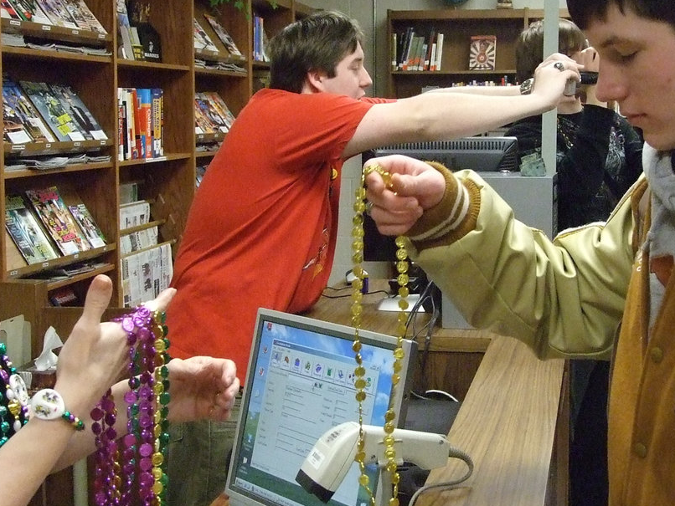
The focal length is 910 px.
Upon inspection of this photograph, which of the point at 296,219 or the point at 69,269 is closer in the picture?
the point at 296,219

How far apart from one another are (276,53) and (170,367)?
154cm

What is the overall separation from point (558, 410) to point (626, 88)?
82 cm

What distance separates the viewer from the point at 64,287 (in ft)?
12.9

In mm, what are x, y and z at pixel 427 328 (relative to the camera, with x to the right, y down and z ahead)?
(259, 216, 2602)

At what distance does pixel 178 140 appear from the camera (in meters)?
4.78

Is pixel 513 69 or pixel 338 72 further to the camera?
pixel 513 69

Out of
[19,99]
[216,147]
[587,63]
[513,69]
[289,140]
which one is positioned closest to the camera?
[289,140]

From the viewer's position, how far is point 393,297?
10.1 ft

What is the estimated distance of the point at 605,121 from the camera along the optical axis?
2.58 m

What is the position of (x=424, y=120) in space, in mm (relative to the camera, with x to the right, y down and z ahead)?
(231, -353, 2410)

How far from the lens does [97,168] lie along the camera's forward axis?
155 inches

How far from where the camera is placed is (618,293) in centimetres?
136

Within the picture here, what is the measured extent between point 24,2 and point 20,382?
2484 mm

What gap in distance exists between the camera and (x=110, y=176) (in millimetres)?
3985

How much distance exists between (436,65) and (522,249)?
5653mm

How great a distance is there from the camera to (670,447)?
1026 millimetres

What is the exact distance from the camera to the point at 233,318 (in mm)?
2360

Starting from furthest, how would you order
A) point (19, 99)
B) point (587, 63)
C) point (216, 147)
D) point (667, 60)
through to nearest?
point (216, 147) > point (19, 99) > point (587, 63) > point (667, 60)

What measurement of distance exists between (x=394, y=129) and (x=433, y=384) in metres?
0.74

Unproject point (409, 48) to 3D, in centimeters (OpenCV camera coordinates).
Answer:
(54, -155, 683)

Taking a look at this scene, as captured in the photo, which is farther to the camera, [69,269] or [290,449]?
[69,269]

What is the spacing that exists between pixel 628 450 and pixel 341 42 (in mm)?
1792
